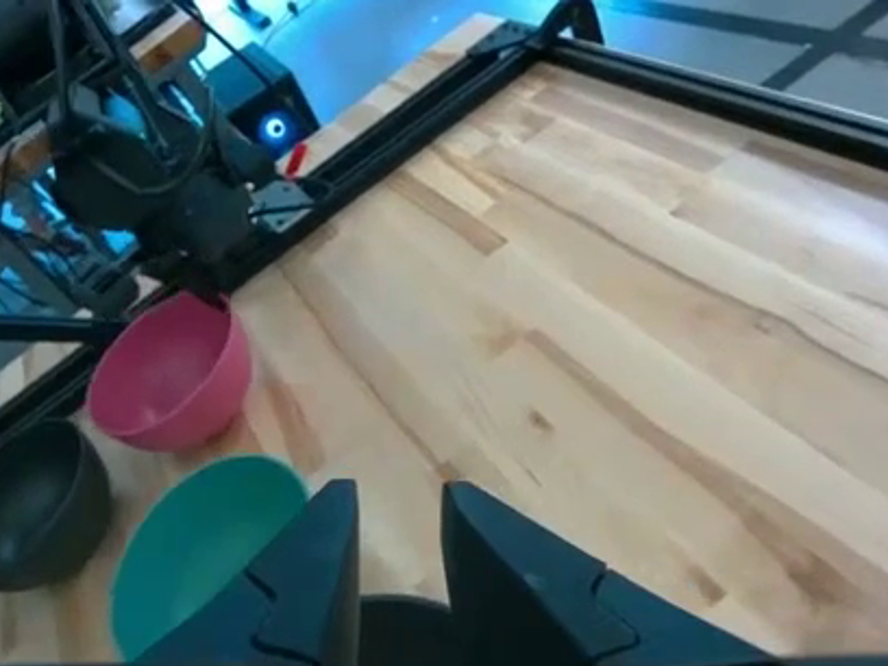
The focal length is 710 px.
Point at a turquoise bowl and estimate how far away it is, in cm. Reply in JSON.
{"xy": [218, 514], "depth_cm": 48.7}
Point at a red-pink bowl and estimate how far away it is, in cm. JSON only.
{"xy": [170, 381], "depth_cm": 63.9}
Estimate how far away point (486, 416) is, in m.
0.49
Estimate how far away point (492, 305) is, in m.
0.55
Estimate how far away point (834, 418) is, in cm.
37.5
